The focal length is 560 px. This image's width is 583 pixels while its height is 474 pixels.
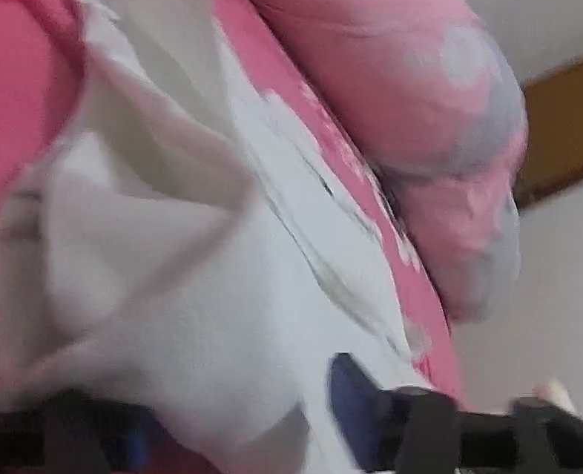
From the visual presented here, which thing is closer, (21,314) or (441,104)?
(21,314)

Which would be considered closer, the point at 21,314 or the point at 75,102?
the point at 21,314

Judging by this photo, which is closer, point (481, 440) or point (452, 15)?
point (481, 440)

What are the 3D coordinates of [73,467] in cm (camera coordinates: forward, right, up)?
(7.2, -3.2, -3.4)

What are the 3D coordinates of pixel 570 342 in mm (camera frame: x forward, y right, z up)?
(1574, 884, -328)

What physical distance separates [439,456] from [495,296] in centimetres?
101.6

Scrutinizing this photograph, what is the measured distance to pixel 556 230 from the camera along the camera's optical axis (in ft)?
6.21

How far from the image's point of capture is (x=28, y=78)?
0.532 feet

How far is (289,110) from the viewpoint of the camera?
480 mm

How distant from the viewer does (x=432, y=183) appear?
828 mm

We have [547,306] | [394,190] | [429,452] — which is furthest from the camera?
[547,306]

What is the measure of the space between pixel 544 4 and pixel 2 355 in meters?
2.81

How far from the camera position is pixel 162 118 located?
158 millimetres

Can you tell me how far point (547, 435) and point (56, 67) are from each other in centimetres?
18.8

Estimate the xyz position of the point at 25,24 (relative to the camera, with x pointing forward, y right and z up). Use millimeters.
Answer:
(173, -95, 77)

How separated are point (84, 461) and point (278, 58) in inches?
19.21

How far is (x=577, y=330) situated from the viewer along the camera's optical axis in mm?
1583

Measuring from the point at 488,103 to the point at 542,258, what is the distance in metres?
1.33

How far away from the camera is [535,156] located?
7.074 feet

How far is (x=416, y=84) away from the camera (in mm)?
617

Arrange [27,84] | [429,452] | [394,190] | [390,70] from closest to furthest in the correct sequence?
[429,452], [27,84], [390,70], [394,190]

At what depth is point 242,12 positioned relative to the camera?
0.47 m

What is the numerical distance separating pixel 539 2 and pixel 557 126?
2.137 feet
